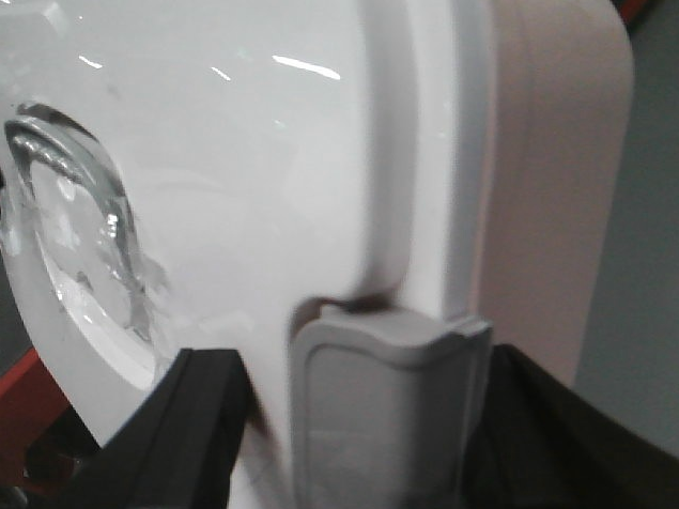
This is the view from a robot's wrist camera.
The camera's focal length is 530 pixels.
**Tell me the distance from the camera to the white bin near (266, 159). Roughly is fine. Reply in plain English.**
I'd say 4 inches.

**Could you check which is nearer to the camera, pixel (465, 114) or pixel (190, 184)? Reply in plain English.**
Pixel (465, 114), by the look of it.

**What is the Euclidean distance between the white bin near (266, 159) and pixel (34, 225)? Roughly is fine. Reply in plain English.**
About 8 inches.

**does pixel (312, 356) sit further than 1 inch away from the lens
True or false?**
true

**So how far is pixel (312, 356) from pixel (465, 114)? Roughly is fine. Reply in plain English.**
Around 2 inches, point to point.

**Along the viewing direction, how far away is pixel (169, 200)? Roughly is fine. Reply in plain English.**
Pixel (169, 200) sits about 4 inches away.

**Quick one: depth of pixel (34, 225)? Roughly is fine. Reply in plain English.**
That's 9 inches.

**Estimate the camera's range to pixel (496, 214). Roughly is fine. Reply in plain English.**
Maybe 4 inches.

